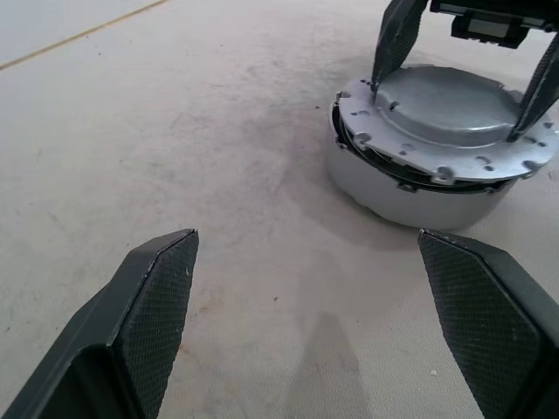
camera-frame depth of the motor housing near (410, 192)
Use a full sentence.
The camera sees the motor housing near (410, 192) at a depth of 14 cm.
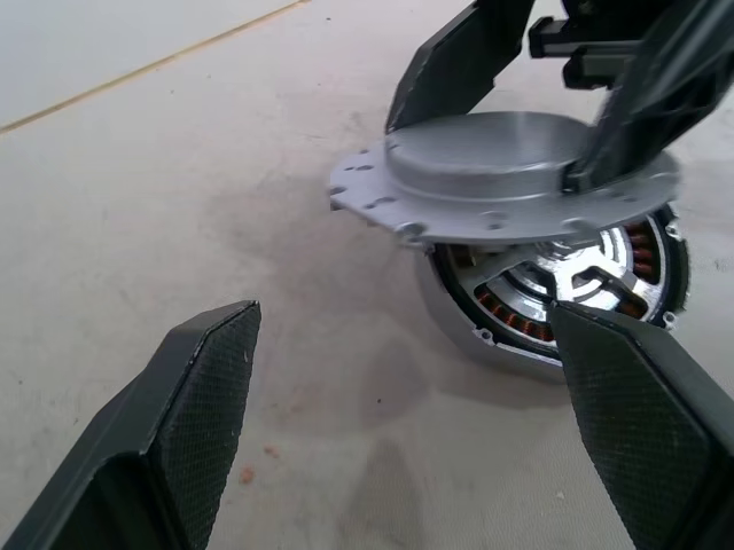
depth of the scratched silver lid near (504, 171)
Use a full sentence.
The camera sees the scratched silver lid near (504, 171) at a depth of 10 cm.
